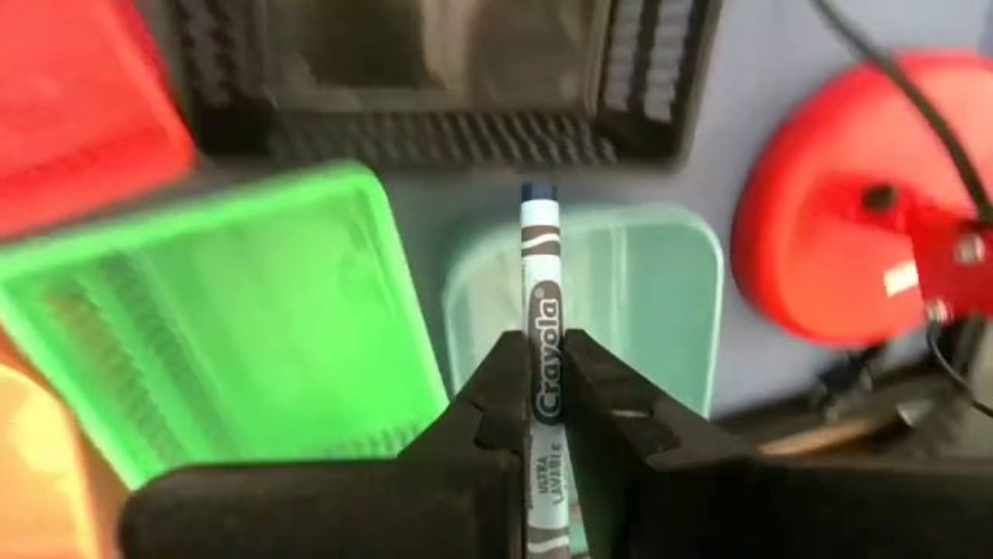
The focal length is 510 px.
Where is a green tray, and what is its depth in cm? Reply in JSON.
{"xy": [214, 320], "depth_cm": 21.2}
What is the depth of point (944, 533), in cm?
3.5
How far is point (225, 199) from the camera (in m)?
0.144
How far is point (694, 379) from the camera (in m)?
0.215
